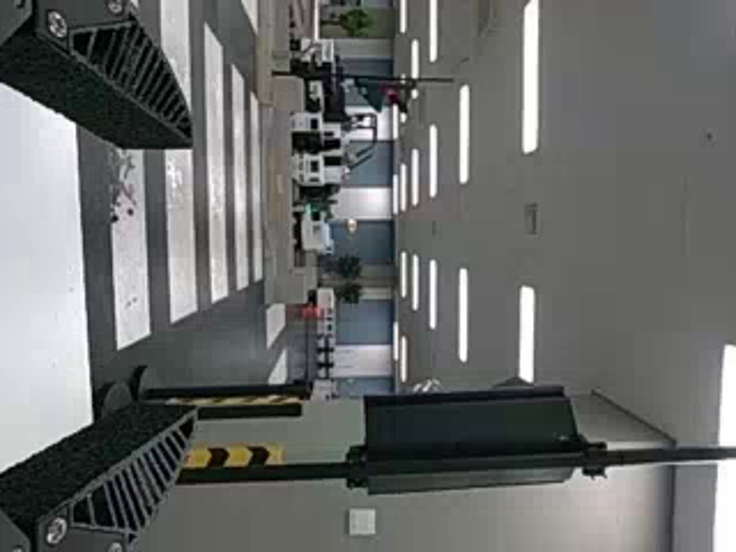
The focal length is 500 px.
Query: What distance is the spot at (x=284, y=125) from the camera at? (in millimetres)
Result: 7586 millimetres
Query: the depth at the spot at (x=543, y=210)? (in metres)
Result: 4.003 metres
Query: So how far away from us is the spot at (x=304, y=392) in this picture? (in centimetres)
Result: 283.4 centimetres
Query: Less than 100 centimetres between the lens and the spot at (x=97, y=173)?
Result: no
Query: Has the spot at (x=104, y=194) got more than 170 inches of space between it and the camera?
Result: no
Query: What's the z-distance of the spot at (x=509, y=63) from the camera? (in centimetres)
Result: 479.6 centimetres
